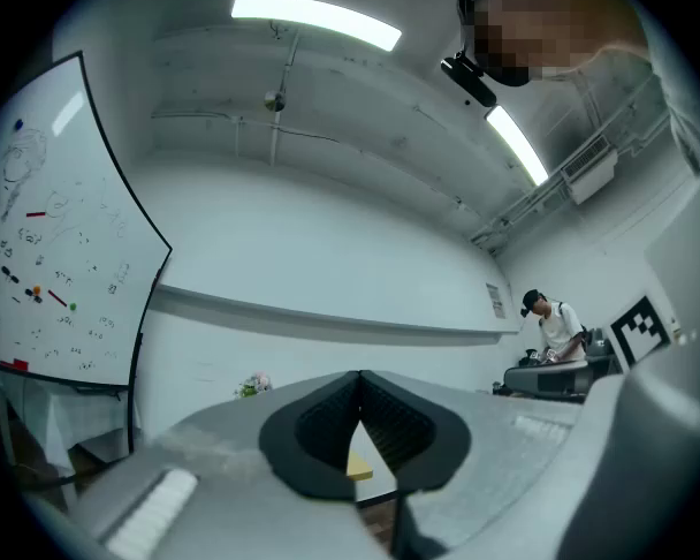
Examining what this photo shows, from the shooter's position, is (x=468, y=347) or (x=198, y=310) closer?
(x=198, y=310)

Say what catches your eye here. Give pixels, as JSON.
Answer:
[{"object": "person", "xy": [553, 326]}, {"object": "whiteboard", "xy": [51, 248]}]

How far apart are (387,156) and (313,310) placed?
1.82 meters

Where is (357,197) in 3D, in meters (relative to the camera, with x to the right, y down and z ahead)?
(0.081, -0.908, 1.804)

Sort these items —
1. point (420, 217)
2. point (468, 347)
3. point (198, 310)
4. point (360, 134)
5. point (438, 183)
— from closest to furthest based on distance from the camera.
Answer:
point (198, 310), point (360, 134), point (468, 347), point (438, 183), point (420, 217)

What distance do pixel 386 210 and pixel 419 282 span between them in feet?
3.04

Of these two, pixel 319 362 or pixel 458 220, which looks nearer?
pixel 319 362

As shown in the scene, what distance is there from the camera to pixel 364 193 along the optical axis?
1900 mm

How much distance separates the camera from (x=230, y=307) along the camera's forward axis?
1.03m

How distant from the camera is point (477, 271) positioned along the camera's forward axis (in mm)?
2150

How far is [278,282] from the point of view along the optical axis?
1082 millimetres

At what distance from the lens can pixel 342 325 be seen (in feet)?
4.19

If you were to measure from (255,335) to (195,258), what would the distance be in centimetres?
65.3

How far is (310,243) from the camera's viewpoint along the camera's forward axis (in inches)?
51.45

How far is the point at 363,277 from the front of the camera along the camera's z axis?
4.449 ft

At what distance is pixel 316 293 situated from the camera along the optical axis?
114.9 cm

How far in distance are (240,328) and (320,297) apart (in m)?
0.57

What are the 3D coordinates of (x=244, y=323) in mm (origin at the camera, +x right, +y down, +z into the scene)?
(-694, 285, 1029)
